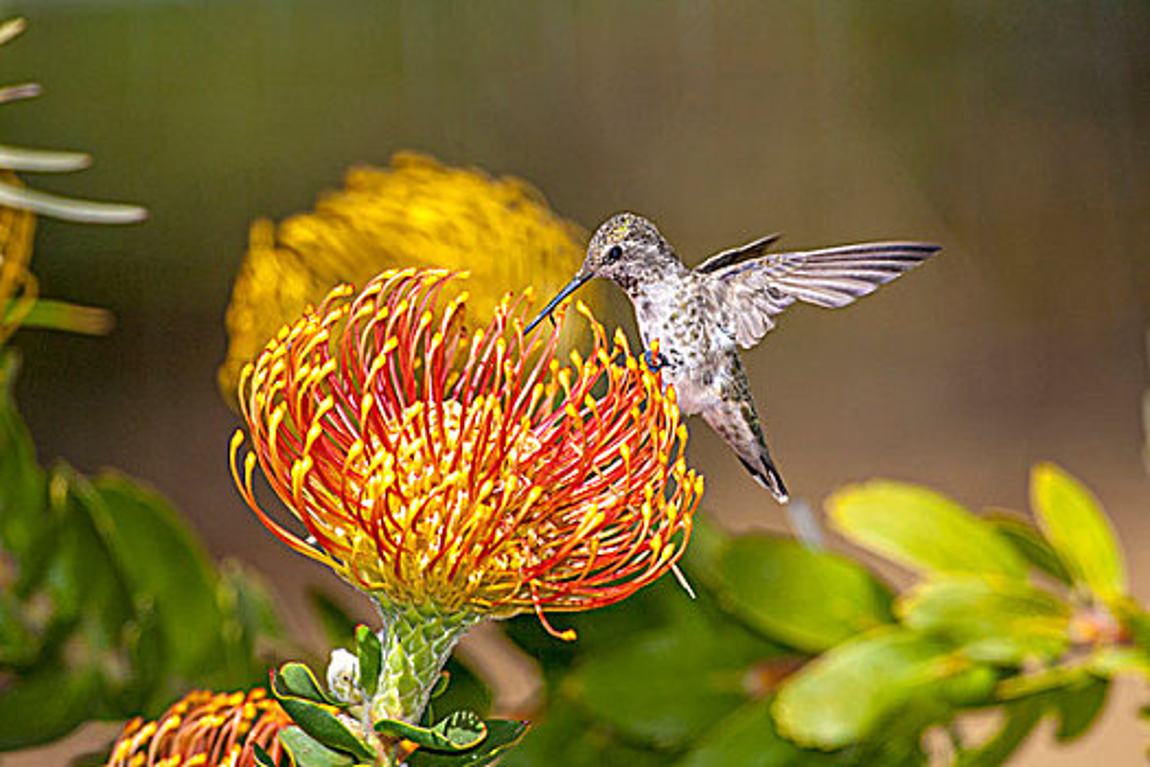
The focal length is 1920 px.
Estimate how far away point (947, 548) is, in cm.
60.7
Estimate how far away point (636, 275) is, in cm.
39.8
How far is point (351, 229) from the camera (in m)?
0.578
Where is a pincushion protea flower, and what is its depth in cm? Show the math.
Location: (465, 463)
Edge pixels: (242, 397), (688, 529)
Size in pixels = √((688 - 242)² + (529 - 397)²) = 465 px
Physical size ≈ 9.7 cm
Distance = focal length · physical size / size in pixels = 1920 · 9.7 / 465 = 40.1 cm
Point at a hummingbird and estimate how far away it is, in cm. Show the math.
Location: (728, 314)
Edge pixels: (531, 323), (938, 248)
Size in pixels = √((938 - 531)² + (323 - 248)²) = 414 px
Physical size ≈ 8.8 cm
Distance = focal length · physical size / size in pixels = 1920 · 8.8 / 414 = 40.8 cm
